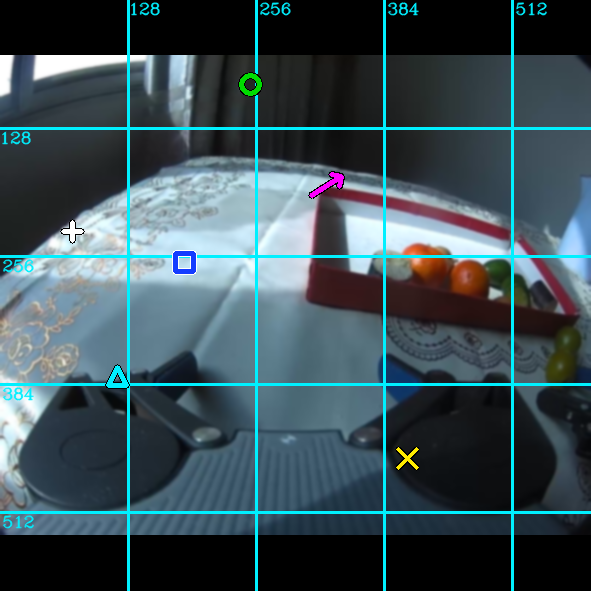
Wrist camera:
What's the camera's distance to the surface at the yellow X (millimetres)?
48 millimeters.
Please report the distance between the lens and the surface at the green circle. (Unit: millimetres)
595 millimeters.
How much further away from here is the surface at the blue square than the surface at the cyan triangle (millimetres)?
99 millimeters.
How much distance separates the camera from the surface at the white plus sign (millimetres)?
276 millimeters.
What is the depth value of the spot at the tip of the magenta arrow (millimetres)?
513 millimeters.
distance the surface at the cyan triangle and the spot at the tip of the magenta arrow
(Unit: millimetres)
513 millimeters.
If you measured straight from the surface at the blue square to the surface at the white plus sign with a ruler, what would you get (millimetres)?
202 millimeters.
